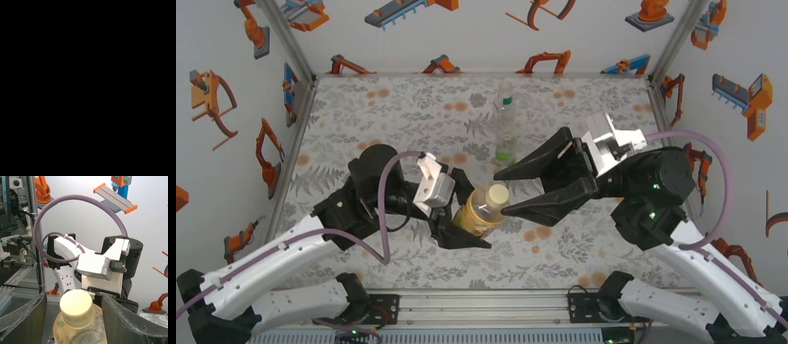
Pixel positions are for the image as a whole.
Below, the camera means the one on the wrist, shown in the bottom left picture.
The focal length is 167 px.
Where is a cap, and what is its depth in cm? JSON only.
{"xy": [76, 308], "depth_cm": 13.9}
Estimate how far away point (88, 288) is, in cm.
24.6
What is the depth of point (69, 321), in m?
0.141
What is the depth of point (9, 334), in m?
0.066
